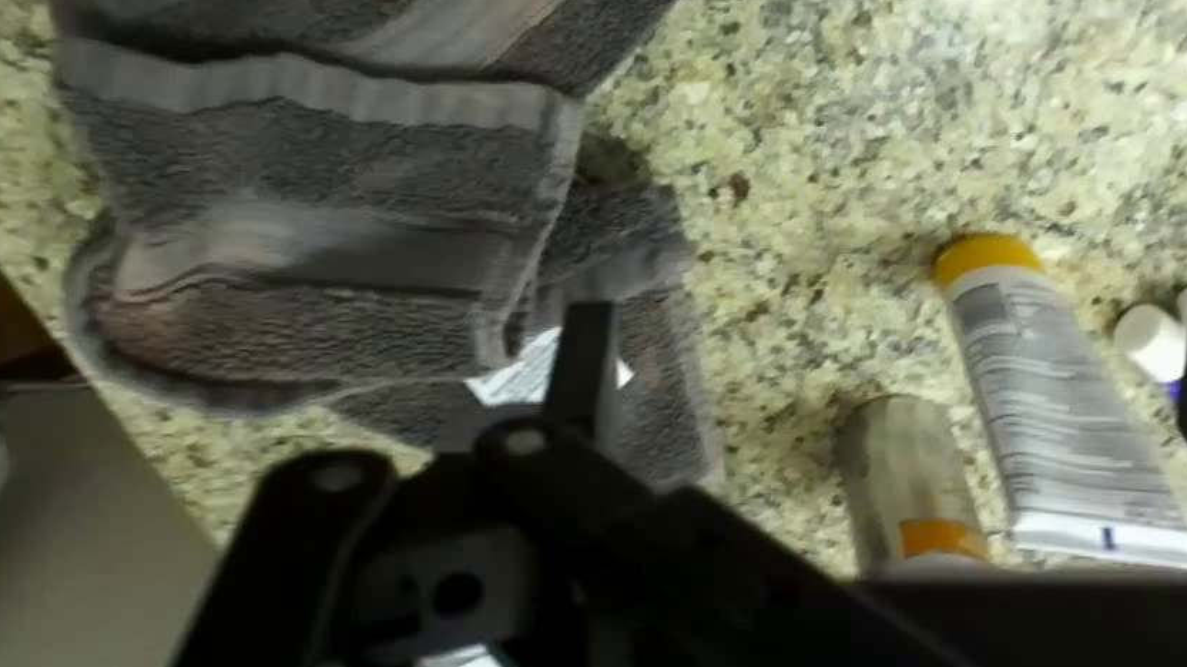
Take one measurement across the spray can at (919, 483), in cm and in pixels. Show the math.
Real size ≈ 4.9 cm
Edges: (848, 500), (965, 473)
Apparent size = √((965 − 848)² + (500 − 473)²) = 120 px
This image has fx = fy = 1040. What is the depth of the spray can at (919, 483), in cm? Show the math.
Distance from the camera = focal length × real size ÷ apparent size = 1040 × 4.9 ÷ 120 = 42.5 cm
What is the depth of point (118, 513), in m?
1.298
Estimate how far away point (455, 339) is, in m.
0.321
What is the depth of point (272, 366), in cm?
33.7
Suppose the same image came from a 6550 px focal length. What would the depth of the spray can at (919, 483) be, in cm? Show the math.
Distance from the camera = focal length × real size ÷ apparent size = 6550 × 4.9 ÷ 120 = 267.5 cm
